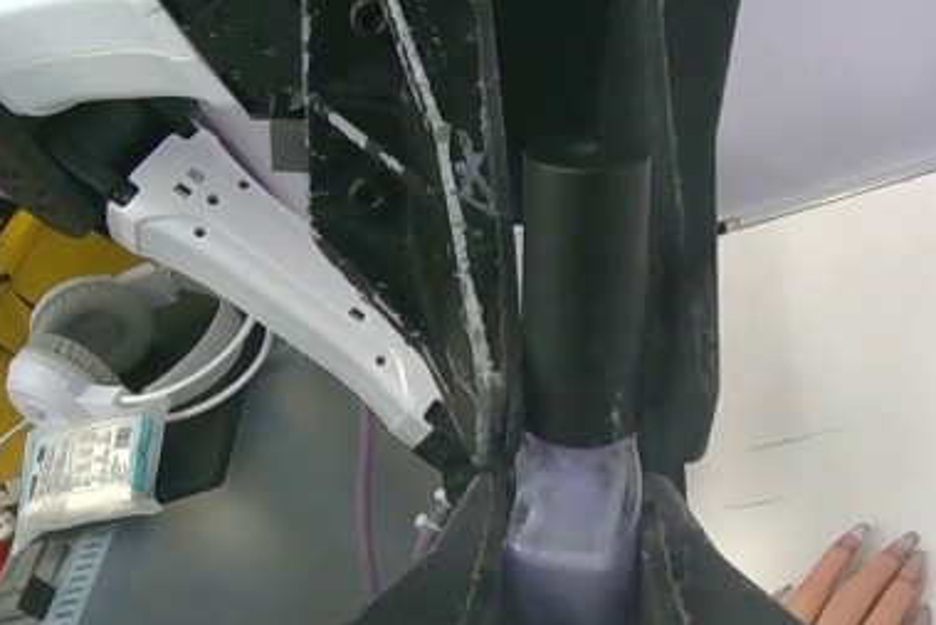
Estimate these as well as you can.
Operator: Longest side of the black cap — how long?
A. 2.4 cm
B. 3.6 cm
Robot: B. 3.6 cm
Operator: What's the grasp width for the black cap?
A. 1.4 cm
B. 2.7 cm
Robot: A. 1.4 cm
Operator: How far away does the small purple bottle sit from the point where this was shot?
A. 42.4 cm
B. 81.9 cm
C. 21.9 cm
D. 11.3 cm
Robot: D. 11.3 cm
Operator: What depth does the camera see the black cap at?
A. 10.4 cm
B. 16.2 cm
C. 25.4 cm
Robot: A. 10.4 cm
